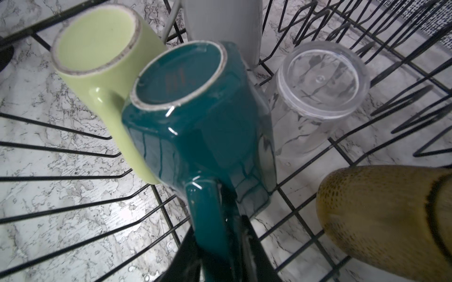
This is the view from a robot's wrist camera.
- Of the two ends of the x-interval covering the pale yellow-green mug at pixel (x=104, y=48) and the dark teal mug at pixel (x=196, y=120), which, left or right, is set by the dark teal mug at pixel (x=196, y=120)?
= right
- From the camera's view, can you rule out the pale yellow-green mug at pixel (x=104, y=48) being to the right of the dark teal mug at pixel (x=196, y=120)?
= yes
